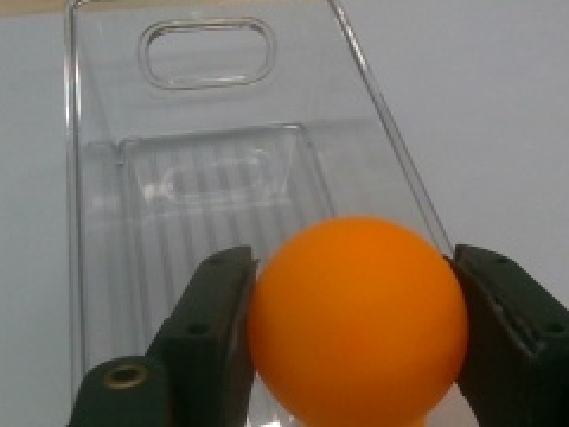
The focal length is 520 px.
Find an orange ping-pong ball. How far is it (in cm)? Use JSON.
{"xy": [356, 311], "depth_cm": 7.4}
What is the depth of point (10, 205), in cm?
22.4
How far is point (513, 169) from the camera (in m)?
0.263
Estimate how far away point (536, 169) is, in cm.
26.5
